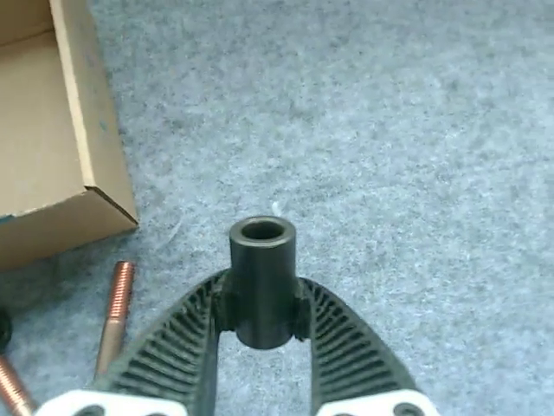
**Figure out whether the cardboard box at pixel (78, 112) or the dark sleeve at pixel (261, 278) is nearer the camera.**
dark sleeve

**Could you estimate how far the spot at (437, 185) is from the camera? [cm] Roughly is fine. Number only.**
21

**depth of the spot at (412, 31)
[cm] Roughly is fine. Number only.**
25

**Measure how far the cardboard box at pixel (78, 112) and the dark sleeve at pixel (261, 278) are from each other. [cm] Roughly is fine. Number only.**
12

